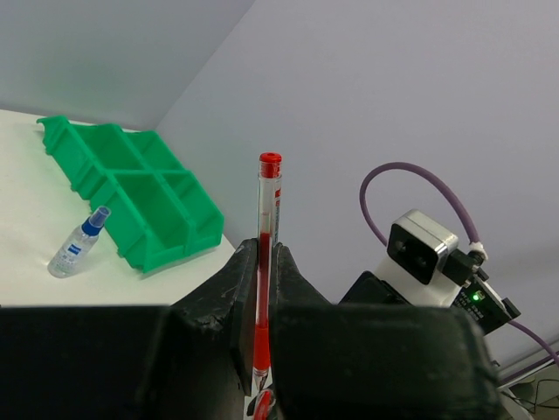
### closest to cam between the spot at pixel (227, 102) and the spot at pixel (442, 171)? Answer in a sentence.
The closer one is the spot at pixel (442, 171).

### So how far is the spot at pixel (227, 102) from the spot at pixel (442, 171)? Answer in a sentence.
I'd say 542 millimetres.

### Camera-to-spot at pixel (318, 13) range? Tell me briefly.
Somewhere near 776 millimetres.

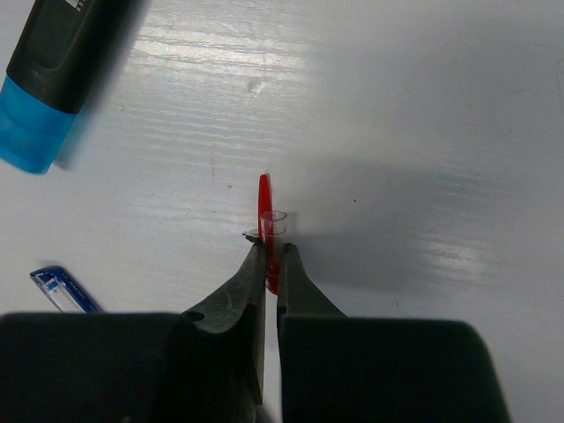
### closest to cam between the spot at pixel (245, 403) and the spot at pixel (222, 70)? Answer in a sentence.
The closer one is the spot at pixel (245, 403).

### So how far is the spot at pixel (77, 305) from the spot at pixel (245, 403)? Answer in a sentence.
I'd say 142 millimetres.

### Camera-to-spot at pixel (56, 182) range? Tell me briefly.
Somewhere near 154 millimetres.

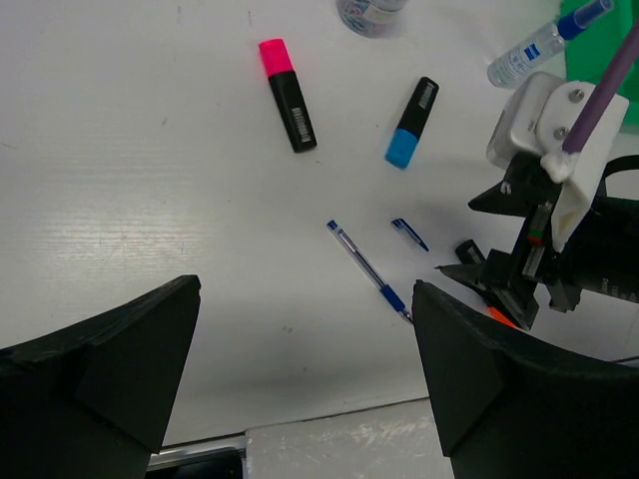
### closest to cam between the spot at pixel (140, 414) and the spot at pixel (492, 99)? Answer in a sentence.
The closer one is the spot at pixel (140, 414).

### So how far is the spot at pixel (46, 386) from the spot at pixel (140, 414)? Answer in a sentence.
I'd say 40 millimetres.

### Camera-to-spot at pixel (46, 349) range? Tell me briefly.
Somewhere near 78 millimetres.

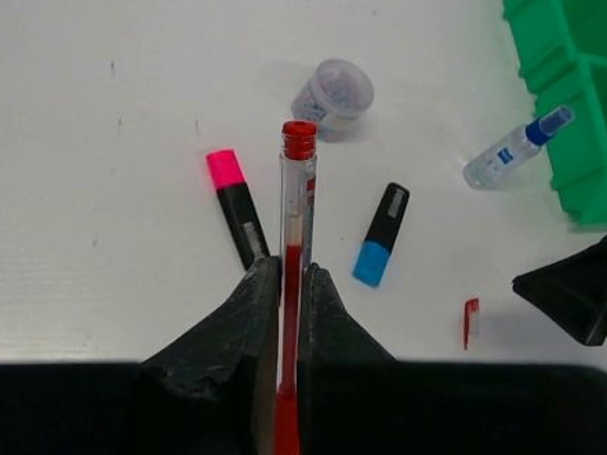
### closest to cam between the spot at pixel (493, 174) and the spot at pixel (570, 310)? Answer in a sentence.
The closer one is the spot at pixel (570, 310).

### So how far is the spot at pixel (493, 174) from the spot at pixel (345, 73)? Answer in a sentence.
I'd say 180 millimetres.

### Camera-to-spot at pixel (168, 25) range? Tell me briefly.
Somewhere near 498 millimetres.

